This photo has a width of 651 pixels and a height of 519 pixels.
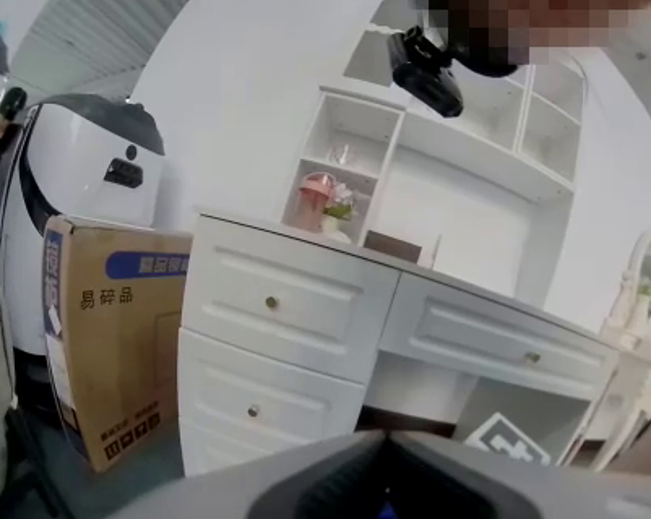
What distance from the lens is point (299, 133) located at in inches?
42.67

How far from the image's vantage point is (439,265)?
0.954 m

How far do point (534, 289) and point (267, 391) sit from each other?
1.011m

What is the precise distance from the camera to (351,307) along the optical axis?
1.364 feet

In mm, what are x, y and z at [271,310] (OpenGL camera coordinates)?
(-98, -90, -441)

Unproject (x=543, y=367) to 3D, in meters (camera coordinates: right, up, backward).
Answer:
(0.444, -0.208, -0.341)

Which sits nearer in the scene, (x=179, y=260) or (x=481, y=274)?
(x=179, y=260)

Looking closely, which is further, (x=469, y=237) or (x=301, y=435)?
(x=469, y=237)

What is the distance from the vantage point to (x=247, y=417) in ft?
1.471

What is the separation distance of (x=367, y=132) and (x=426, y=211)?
408 millimetres

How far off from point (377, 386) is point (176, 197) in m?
1.335

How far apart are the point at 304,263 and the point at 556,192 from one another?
1.030 meters

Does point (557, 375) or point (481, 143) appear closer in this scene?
point (557, 375)

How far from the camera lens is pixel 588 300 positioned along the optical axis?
81.9 centimetres

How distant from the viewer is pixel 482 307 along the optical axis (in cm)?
37.2

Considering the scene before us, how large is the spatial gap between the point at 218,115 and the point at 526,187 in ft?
4.741

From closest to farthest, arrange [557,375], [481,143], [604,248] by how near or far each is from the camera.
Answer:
[557,375] → [481,143] → [604,248]

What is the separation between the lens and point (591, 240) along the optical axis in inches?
32.45

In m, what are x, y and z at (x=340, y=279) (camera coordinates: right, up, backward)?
(0.024, -0.034, -0.419)

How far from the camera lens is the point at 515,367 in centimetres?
35.4

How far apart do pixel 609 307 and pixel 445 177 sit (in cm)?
122.8

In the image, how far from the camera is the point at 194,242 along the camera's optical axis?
0.473m

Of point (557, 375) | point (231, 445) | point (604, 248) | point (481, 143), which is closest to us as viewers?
point (557, 375)
